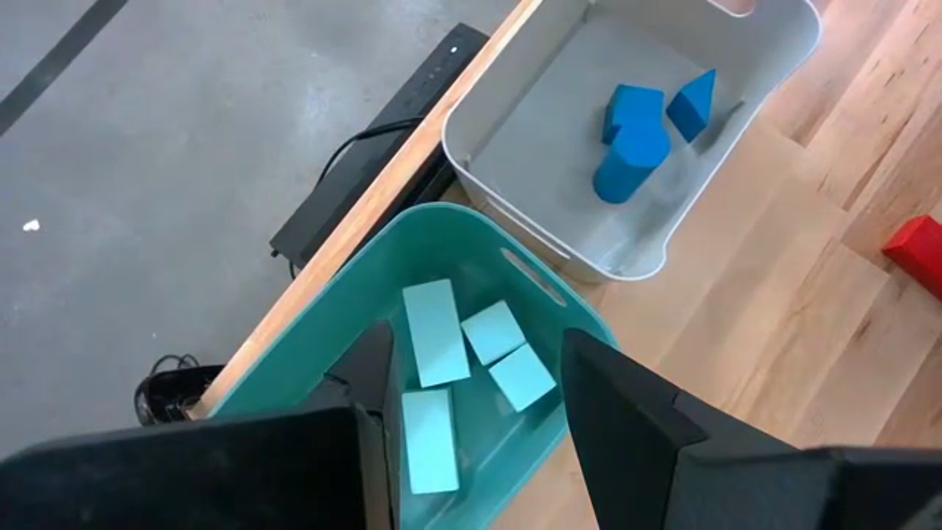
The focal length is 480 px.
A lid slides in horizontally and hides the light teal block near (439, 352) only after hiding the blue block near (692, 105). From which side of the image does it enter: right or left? Right
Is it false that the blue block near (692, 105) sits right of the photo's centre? No
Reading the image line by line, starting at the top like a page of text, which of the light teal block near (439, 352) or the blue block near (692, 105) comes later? The light teal block
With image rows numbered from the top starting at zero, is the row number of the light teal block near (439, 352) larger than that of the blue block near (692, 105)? Yes
